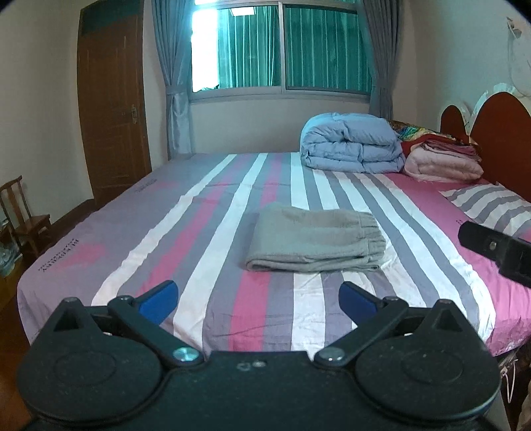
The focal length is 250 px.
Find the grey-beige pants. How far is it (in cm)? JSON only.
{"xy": [315, 240], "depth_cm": 52.9}
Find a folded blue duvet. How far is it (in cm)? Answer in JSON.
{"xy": [352, 143], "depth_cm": 113.5}
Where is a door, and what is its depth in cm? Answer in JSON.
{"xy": [113, 109], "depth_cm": 173.1}
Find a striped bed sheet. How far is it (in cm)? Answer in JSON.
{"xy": [206, 245], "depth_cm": 61.6}
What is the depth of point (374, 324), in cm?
7.5
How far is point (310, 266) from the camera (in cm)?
48.2
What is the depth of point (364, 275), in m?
0.481
